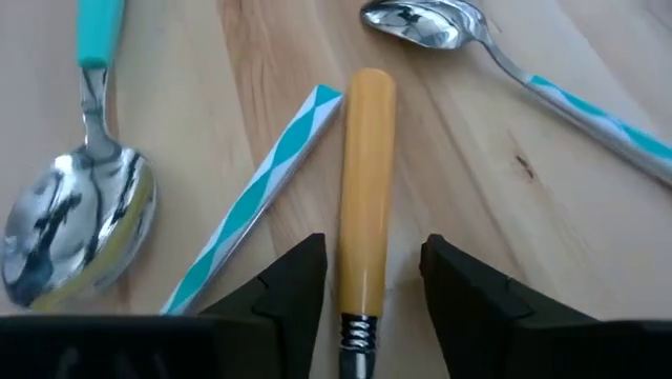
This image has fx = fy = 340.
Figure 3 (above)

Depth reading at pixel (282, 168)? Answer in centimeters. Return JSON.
{"result_cm": 11.0}
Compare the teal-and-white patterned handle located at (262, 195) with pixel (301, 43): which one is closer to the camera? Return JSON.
{"result": "teal-and-white patterned handle located at (262, 195)"}
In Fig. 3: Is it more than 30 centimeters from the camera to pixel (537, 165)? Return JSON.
{"result": false}
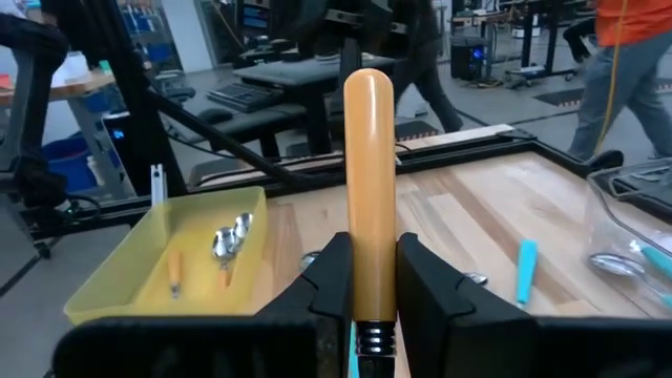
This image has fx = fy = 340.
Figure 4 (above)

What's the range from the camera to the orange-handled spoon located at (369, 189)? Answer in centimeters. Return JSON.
{"result_cm": 10.5}
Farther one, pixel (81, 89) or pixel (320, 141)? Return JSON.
{"result": "pixel (81, 89)"}
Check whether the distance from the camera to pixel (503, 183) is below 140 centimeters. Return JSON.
{"result": true}
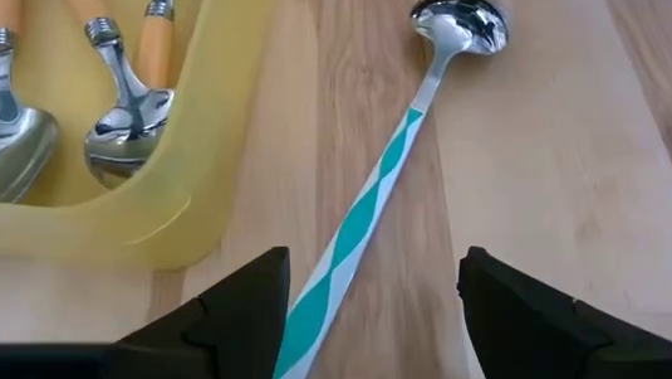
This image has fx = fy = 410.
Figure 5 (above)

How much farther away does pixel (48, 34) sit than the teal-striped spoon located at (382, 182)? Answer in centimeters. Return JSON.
{"result_cm": 4.0}
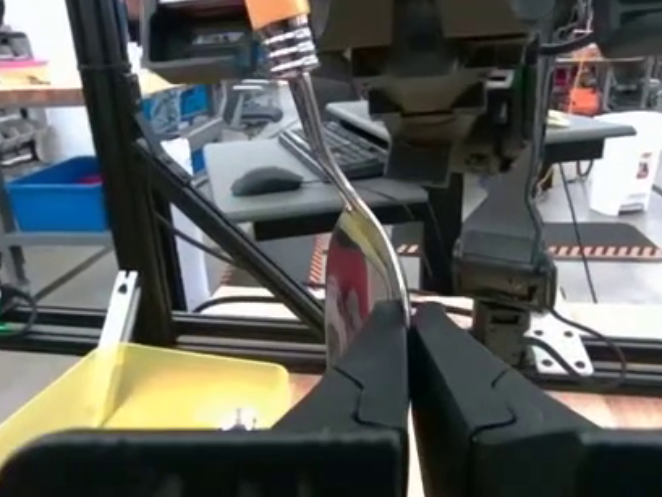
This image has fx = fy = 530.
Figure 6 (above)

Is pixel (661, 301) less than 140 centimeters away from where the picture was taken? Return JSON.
{"result": false}
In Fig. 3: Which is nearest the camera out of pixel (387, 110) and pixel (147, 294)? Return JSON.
{"result": "pixel (147, 294)"}
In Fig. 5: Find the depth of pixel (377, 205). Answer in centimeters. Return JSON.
{"result_cm": 13.6}
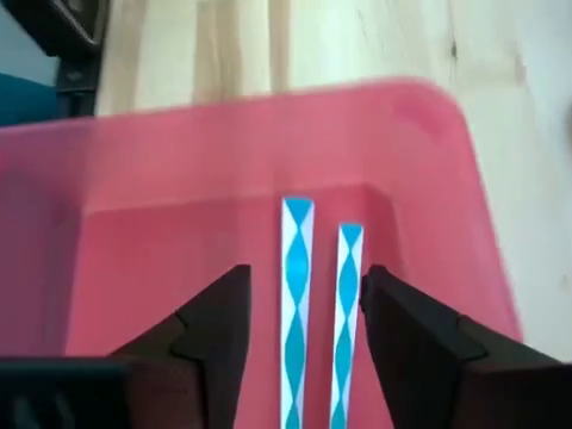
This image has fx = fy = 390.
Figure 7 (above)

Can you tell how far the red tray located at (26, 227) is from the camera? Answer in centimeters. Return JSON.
{"result_cm": 16.3}
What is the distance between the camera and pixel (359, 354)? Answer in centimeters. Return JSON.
{"result_cm": 16.7}
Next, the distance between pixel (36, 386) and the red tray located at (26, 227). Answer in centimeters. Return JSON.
{"result_cm": 15.9}
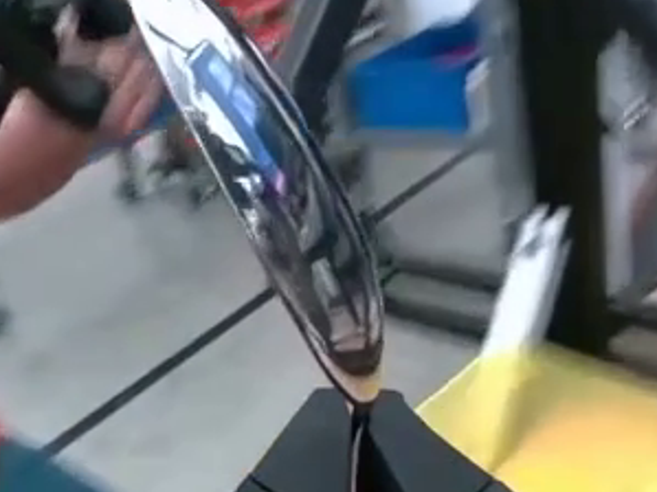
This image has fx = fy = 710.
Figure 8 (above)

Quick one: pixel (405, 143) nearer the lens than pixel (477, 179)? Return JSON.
{"result": true}
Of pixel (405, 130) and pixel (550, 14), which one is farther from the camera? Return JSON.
{"result": "pixel (405, 130)"}
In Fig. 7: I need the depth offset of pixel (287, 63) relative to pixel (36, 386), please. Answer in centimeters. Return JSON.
{"result_cm": 18.3}
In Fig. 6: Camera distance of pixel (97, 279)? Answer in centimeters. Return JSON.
{"result_cm": 273.0}
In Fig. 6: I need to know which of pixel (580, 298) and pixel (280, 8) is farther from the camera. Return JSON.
{"result": "pixel (580, 298)"}
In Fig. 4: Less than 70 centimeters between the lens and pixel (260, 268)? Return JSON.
{"result": true}
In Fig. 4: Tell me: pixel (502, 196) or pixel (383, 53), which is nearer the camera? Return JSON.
{"result": "pixel (383, 53)"}
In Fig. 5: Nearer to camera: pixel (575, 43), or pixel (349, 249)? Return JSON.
{"result": "pixel (349, 249)"}
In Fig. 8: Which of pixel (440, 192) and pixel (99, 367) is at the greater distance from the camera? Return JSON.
{"result": "pixel (440, 192)"}
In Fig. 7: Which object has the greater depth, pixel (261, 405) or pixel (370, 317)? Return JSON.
{"result": "pixel (261, 405)"}
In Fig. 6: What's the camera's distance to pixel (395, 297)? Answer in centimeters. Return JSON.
{"result_cm": 11.0}
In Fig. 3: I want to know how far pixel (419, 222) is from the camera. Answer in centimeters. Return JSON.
{"result_cm": 11.3}
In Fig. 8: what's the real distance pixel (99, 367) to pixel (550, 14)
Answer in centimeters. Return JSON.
{"result_cm": 207.8}
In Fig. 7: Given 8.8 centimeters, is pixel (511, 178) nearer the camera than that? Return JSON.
{"result": false}
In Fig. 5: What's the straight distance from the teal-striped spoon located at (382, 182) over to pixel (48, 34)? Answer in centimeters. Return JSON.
{"result_cm": 16.1}
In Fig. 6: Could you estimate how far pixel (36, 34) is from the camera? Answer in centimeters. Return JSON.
{"result_cm": 345.3}
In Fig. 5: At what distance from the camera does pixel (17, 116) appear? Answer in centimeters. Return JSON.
{"result_cm": 14.9}
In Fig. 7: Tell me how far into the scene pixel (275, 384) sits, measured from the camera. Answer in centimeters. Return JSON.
{"result_cm": 16.5}
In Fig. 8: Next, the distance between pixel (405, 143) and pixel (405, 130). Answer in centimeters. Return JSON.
{"result_cm": 4.6}
